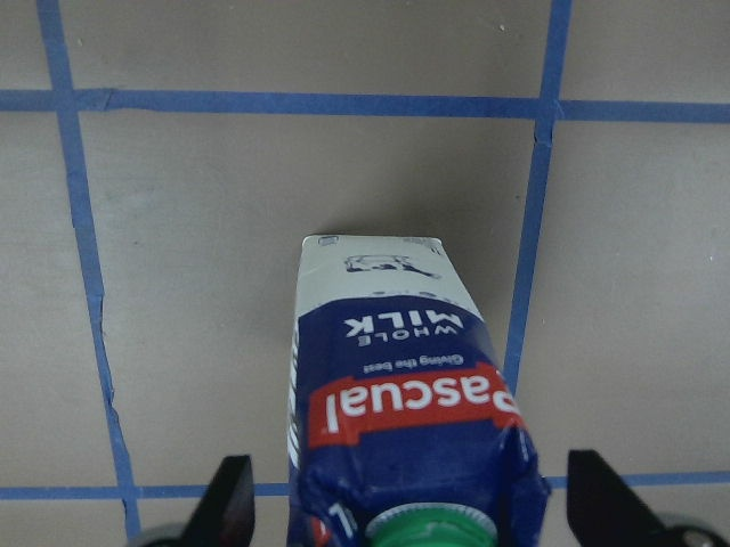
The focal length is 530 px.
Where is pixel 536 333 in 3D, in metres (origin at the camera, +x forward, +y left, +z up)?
(0.311, -0.099, -0.035)

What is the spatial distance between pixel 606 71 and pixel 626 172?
2.12 inches

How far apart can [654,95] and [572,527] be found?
0.219 meters

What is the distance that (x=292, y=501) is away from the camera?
12.4cm

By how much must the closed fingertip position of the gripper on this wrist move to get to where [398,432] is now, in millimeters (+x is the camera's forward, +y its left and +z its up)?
(-36, 4, 20)

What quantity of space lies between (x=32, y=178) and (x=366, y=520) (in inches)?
9.64

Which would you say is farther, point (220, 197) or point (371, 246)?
point (220, 197)

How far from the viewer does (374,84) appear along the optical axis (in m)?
0.258

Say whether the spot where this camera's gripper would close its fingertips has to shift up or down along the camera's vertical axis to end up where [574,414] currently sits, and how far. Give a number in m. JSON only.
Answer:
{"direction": "down", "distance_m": 0.031}

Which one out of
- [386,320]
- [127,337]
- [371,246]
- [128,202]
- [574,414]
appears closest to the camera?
[386,320]

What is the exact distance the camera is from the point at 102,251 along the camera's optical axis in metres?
0.280

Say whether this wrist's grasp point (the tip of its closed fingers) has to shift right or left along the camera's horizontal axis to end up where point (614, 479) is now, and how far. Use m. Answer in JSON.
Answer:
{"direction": "right", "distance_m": 0.047}

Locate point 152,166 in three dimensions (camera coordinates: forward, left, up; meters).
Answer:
(0.266, 0.108, 0.053)

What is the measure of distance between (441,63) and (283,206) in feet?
0.348

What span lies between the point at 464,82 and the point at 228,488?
0.213 metres

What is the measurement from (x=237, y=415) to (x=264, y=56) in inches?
7.99

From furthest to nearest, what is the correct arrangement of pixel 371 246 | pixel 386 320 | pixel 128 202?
pixel 128 202, pixel 371 246, pixel 386 320

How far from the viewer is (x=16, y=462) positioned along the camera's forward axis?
32.4 centimetres

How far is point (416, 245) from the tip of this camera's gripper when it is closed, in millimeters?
124

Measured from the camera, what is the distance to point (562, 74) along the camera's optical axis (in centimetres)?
26.1

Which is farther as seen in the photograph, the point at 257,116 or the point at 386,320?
the point at 257,116

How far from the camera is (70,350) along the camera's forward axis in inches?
11.78

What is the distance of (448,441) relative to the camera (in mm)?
123

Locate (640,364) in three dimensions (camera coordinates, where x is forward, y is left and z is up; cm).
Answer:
(32.3, -16.6, -5.5)

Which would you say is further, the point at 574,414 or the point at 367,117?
the point at 574,414

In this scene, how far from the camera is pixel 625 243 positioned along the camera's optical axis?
294 millimetres

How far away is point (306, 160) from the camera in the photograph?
26.9cm
